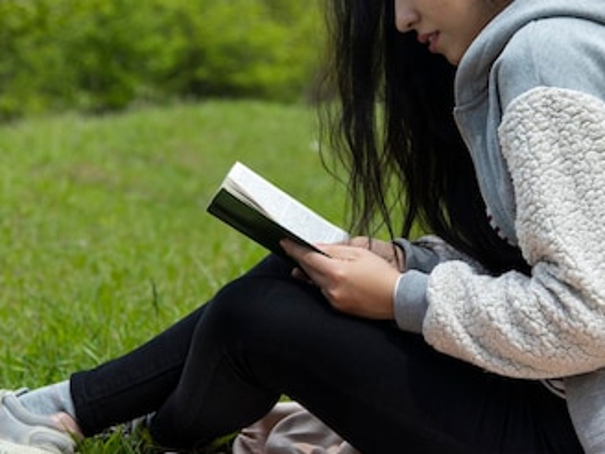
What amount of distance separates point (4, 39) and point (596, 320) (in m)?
13.2

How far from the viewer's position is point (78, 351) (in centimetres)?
395

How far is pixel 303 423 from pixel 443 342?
2.65 feet

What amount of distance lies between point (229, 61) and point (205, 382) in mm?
22317

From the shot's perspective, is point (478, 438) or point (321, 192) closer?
point (478, 438)

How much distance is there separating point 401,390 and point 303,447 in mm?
584

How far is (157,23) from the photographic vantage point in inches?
786

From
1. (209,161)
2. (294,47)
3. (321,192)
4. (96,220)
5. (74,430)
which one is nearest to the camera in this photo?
(74,430)

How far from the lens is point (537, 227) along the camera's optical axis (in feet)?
7.73

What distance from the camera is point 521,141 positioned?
2.37 metres

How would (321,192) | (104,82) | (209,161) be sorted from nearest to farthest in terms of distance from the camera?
(321,192) → (209,161) → (104,82)

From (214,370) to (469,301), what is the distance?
1.92 ft

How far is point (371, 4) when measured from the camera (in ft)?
9.74

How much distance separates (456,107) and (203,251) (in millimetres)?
3333

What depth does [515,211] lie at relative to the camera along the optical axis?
2.52m

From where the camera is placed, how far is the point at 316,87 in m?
3.34

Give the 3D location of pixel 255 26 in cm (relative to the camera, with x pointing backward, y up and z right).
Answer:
(-2584, 385, -90)

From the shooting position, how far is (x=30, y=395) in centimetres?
311

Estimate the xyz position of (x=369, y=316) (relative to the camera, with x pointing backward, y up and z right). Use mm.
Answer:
(-2642, -175, 131)

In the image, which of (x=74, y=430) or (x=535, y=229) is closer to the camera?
(x=535, y=229)

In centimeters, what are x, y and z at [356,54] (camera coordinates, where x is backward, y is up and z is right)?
(-305, 39, 12)

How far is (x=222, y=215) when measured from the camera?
2635mm

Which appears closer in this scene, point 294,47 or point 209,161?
point 209,161
